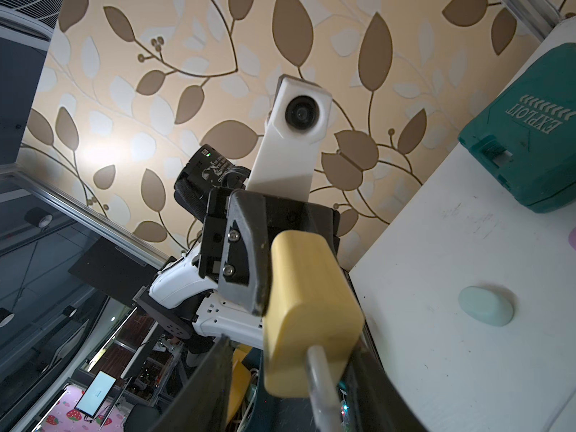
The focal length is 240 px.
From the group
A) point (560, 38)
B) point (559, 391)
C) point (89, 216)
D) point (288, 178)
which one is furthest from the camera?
point (89, 216)

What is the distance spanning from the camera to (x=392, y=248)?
23.03 inches

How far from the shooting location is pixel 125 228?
72.1 cm

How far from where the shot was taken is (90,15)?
0.549 metres

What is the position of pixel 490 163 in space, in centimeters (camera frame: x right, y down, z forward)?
(32.9, -8.0, 39.8)

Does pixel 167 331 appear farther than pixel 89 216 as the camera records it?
No

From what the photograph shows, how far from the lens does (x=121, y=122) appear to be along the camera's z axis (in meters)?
0.624

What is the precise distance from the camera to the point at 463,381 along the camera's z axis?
1.047 feet

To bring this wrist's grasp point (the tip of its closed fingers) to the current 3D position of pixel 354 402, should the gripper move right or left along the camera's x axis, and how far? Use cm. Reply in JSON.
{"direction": "right", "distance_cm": 2.2}

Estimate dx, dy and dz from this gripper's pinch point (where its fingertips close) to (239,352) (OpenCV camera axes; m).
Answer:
(-0.151, 0.351, 0.672)

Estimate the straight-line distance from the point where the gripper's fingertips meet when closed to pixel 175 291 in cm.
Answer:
30.5

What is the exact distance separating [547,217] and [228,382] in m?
0.445

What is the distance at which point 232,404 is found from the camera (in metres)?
0.696

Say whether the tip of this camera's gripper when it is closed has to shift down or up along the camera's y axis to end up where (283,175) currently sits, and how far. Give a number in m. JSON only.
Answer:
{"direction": "up", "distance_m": 0.079}

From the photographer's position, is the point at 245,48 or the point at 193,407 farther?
the point at 245,48

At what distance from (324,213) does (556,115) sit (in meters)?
0.390

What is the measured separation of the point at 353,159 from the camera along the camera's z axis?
2.115 feet

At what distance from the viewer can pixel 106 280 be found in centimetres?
77.7

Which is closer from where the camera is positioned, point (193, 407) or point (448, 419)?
point (193, 407)

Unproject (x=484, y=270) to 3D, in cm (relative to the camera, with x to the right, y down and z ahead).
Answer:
(29.3, 7.6, 36.9)

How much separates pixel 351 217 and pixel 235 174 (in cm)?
49.2

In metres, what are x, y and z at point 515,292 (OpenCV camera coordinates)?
(0.294, 0.093, 0.319)

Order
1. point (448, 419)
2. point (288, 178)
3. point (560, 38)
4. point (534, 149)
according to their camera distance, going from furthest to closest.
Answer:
point (560, 38) → point (534, 149) → point (448, 419) → point (288, 178)

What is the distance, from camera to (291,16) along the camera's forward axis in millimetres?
547

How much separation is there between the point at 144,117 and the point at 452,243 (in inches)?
29.44

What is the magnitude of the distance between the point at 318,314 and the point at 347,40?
25.48 inches

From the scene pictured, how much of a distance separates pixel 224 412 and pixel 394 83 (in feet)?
2.232
